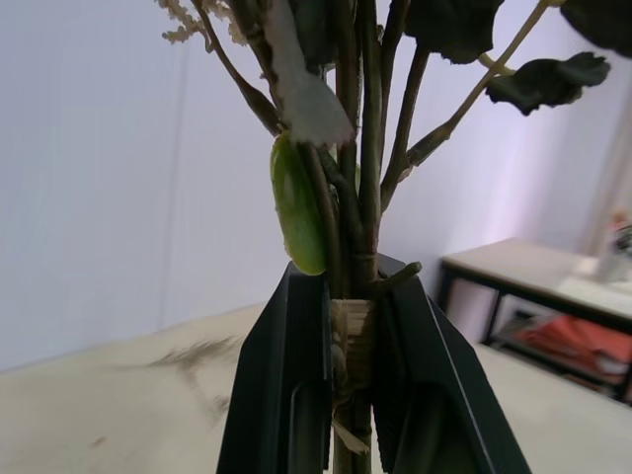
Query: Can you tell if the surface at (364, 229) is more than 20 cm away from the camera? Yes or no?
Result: No.
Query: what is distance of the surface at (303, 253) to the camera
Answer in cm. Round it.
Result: 8 cm.
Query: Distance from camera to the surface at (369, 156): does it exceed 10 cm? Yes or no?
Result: No.
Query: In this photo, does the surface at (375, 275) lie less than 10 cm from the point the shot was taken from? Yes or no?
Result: Yes.
